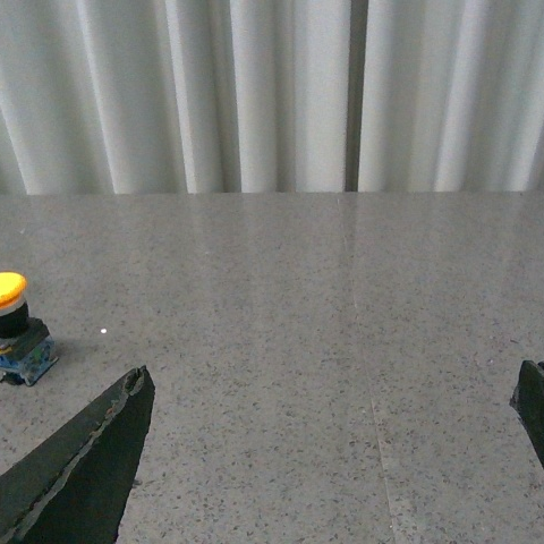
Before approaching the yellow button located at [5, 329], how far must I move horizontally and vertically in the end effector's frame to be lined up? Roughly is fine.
20 cm left / 11 cm down.
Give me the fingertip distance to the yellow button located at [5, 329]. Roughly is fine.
Approximately 29 cm.
